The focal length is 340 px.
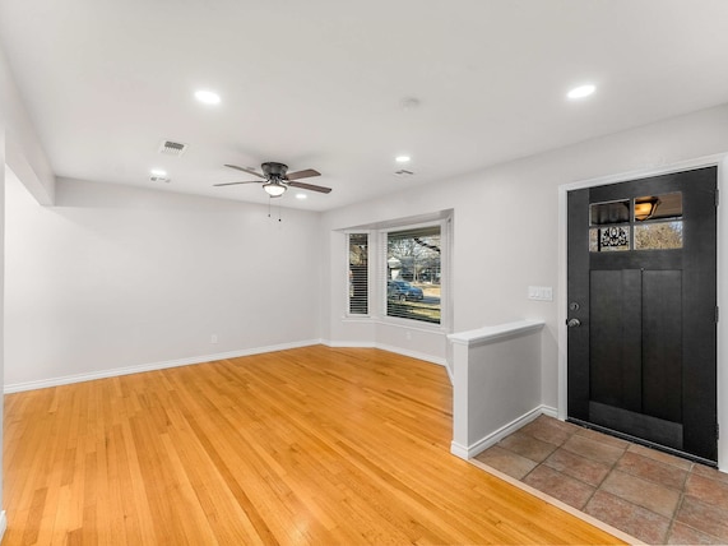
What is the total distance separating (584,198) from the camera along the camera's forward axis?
3.14 metres

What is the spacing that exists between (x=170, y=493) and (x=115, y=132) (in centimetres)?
294

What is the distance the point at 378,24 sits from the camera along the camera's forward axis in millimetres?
1700

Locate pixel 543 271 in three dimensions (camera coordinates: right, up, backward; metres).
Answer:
(1.82, 0.02, -3.42)

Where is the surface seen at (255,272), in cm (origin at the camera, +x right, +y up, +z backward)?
(-192, 1, -596)

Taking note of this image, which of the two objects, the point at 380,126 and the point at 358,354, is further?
the point at 358,354

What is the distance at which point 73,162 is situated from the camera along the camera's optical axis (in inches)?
148

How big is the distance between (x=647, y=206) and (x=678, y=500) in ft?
7.00

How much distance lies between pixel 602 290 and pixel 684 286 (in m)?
0.54

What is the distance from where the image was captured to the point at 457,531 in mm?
1873

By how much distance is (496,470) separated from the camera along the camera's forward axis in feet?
8.05

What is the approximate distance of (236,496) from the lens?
2.18 metres

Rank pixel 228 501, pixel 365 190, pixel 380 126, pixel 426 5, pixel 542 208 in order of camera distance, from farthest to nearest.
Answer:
pixel 365 190 → pixel 542 208 → pixel 380 126 → pixel 228 501 → pixel 426 5

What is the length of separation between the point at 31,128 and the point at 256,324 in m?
3.93

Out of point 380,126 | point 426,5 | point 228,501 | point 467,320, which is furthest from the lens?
point 467,320

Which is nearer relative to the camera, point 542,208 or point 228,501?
point 228,501

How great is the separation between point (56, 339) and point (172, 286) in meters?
1.47

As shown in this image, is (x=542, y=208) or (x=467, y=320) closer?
(x=542, y=208)

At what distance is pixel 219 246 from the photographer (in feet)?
18.3

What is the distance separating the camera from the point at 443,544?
70.3 inches

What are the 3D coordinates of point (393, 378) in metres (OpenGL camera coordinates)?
(0.40, -1.42, -4.56)

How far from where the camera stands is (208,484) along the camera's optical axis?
2307mm

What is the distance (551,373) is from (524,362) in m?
0.38
